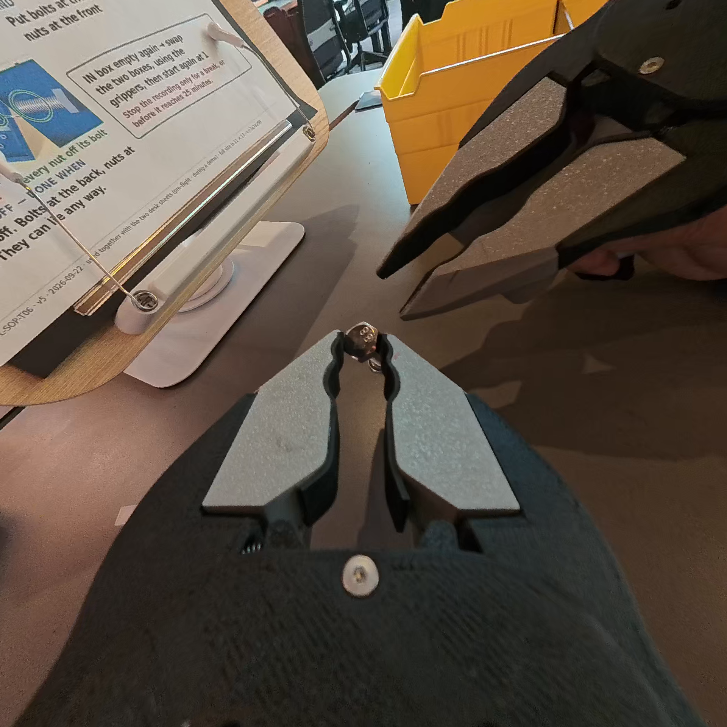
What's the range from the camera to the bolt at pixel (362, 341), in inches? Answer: Its depth is about 5.5 in.
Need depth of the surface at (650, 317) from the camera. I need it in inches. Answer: Looks like 7.1 in.
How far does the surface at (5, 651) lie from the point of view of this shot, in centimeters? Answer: Roughly 17.1 cm.
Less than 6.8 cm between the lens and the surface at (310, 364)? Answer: No
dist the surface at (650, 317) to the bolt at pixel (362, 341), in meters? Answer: Around 0.177 m.
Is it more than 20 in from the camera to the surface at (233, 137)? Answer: No
